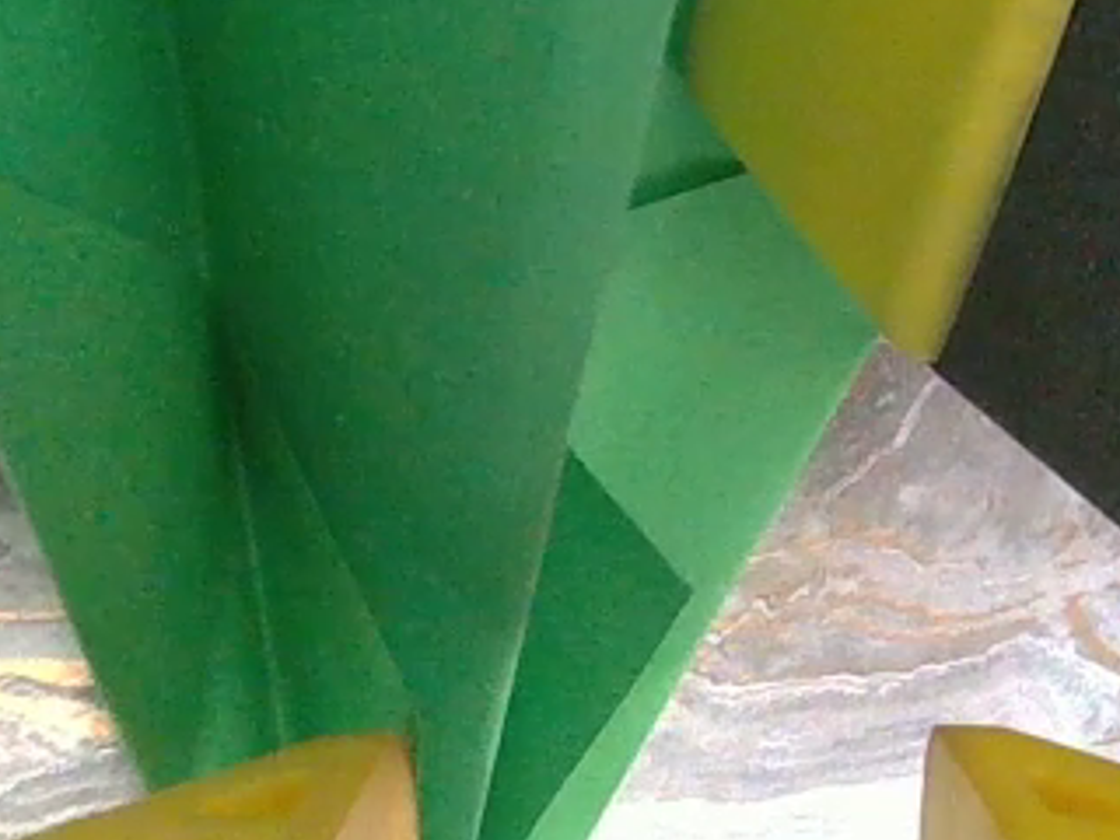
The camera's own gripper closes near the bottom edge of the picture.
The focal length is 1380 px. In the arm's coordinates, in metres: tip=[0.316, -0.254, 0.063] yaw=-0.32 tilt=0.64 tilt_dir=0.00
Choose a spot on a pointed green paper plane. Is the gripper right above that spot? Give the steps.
Pointed green paper plane: at (327, 505)
Going straight down, the gripper lands at: (375, 555)
Error right in the image ≈ -0.011 m
Error up in the image ≈ 0.013 m
Image right, in the arm's axes = (cos(yaw), sin(yaw)) = (cos(-0.32), sin(-0.32)) = (0.949, -0.315)
Image up, in the arm's axes = (-sin(yaw), cos(yaw)) = (0.315, 0.949)
Move = error right × image right + error up × image up = -0.011 × (0.949, -0.315) + 0.013 × (0.315, 0.949) = (-0.006, 0.016) m
Target = tip + move = (0.316, -0.254) + (-0.006, 0.016) = (0.310, -0.238) m
Length of the move = √((-0.006)² + 0.016²) = 0.017 m
Lined up (within 0.02 m)? 0.017 < 0.02, so yes
